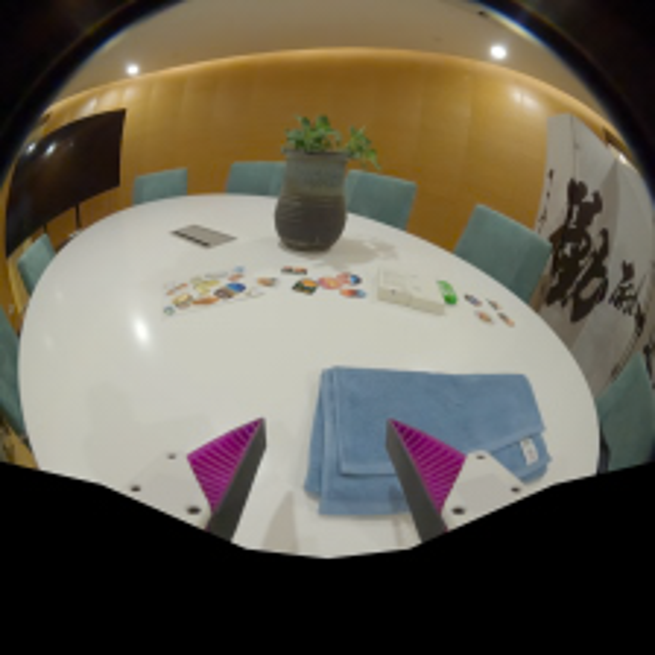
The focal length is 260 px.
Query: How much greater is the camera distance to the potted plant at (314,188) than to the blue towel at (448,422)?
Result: 29.4 cm
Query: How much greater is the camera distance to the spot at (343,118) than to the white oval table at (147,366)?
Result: 191.9 cm
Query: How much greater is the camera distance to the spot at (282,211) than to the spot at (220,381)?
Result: 30.5 cm
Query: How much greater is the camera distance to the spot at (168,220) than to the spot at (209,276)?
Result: 39.5 cm
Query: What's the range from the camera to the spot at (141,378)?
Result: 29.1 cm
